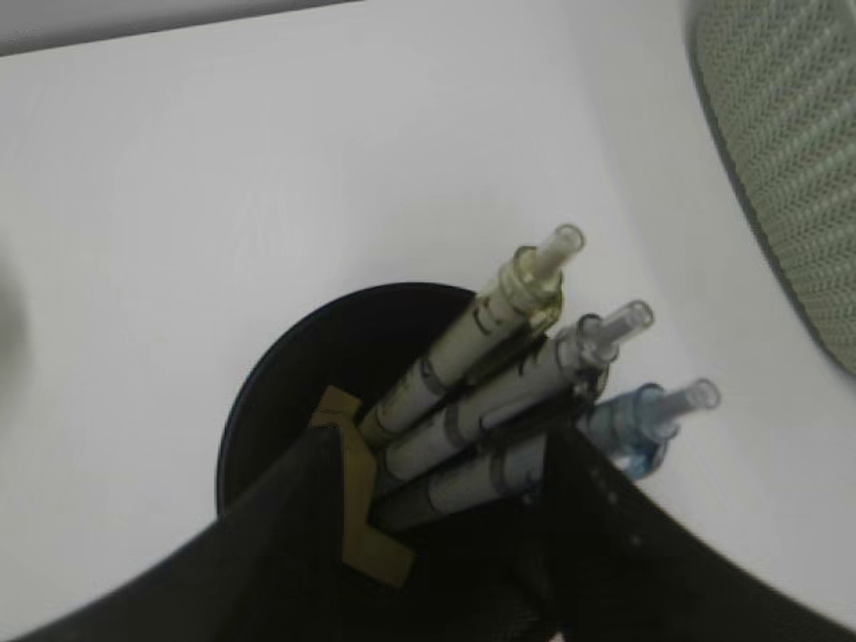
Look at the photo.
Question: Shift the hand to face the pens at <522, 361>: how much over and up or down (millimeters)? Answer in JSON. Positive means left and down.
Answer: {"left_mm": -18, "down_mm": -11}

Question: Measured only along the gripper's pointing direction, how far away from the fingertips is the pens at <522, 361> (millimeters)? Answer in JSON.
Answer: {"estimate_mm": 31}

